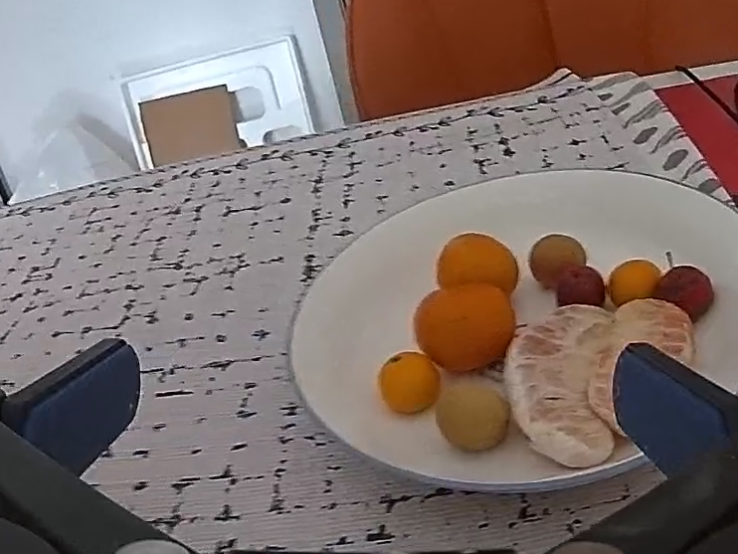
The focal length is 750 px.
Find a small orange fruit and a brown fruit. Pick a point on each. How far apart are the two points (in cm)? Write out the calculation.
Small orange fruit: at (409, 380), depth ≈ 28.8 cm
Brown fruit: at (552, 255), depth ≈ 33.9 cm
Offset in the image plane ≈ 8.2 cm
Depth offset = 33.9 - 28.8 = 5.1 cm
Distance = √(offset in the image plane² + depth offset²) = √(8.2² + 5.1²) = 9.7 cm
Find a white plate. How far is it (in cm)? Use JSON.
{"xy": [353, 321], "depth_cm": 33.1}
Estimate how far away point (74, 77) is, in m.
1.844
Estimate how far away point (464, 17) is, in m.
0.801
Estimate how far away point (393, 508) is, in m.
0.257
